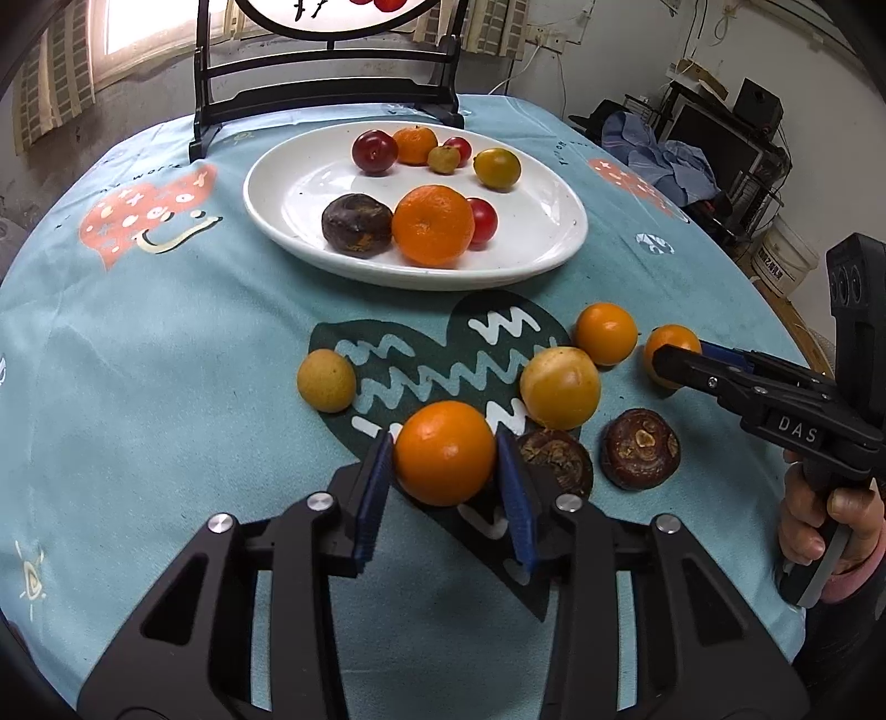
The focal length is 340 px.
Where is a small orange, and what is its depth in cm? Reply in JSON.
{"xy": [444, 451], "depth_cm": 10.7}
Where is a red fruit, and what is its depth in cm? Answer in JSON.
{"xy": [374, 151], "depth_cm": 24.2}
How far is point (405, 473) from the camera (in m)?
0.109
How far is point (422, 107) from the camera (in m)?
0.457
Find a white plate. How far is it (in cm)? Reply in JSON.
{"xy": [299, 176], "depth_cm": 23.8}
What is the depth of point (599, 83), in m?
0.976
